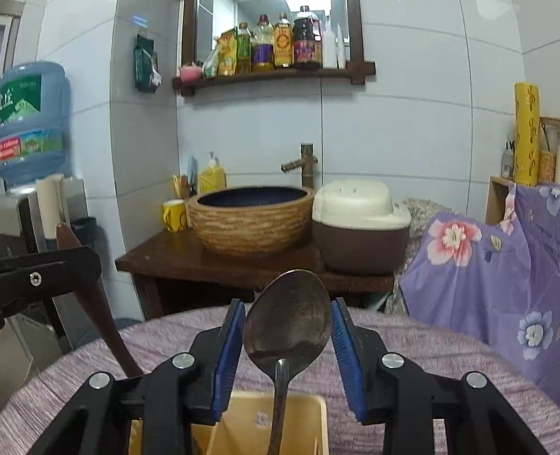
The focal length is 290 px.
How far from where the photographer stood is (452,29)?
0.780 metres

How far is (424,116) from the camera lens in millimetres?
926

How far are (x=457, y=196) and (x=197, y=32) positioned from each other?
1.274m

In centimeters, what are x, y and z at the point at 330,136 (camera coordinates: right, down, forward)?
(18.4, -34.0, 102.2)

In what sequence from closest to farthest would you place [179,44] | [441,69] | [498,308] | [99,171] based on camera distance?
[498,308], [99,171], [441,69], [179,44]

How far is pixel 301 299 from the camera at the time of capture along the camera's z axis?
0.387 ft

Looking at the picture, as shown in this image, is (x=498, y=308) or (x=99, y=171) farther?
(x=99, y=171)

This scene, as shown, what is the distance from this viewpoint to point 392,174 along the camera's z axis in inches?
40.11

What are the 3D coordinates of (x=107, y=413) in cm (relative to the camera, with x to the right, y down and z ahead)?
(-4.4, 4.7, 5.2)

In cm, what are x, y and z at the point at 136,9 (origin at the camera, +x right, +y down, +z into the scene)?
(-51.2, -77.2, 70.4)

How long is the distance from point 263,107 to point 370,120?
1.339 feet

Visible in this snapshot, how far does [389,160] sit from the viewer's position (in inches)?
39.56

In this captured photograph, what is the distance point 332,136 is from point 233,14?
0.676 m

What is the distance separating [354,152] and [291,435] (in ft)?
3.263

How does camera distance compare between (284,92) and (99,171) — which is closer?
(99,171)

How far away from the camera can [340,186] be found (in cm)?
70.5

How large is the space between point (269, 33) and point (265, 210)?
0.688m

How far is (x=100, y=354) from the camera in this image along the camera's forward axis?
38.1cm

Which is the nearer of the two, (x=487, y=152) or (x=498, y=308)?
(x=498, y=308)

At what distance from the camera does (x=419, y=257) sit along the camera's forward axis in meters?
0.629

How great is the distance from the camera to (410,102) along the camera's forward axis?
3.026ft

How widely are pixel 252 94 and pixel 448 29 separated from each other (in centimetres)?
84.5

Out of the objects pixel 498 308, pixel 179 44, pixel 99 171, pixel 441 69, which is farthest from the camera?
pixel 179 44
